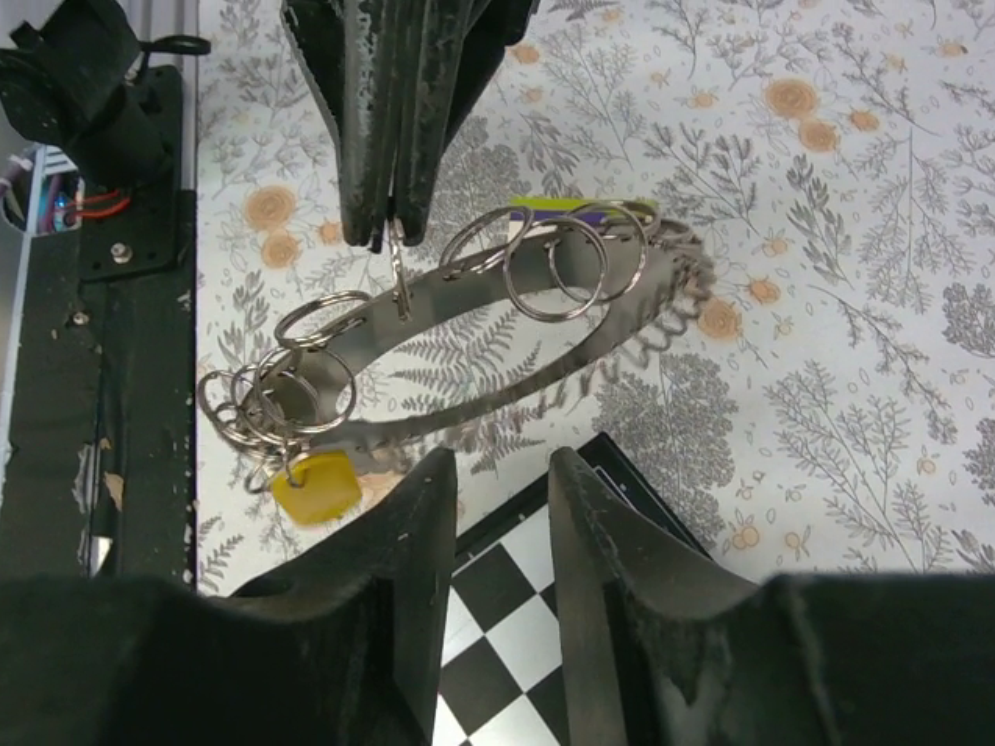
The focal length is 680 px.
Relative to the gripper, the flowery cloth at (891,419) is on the right.
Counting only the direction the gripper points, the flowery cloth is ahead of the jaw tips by 16.5 cm.
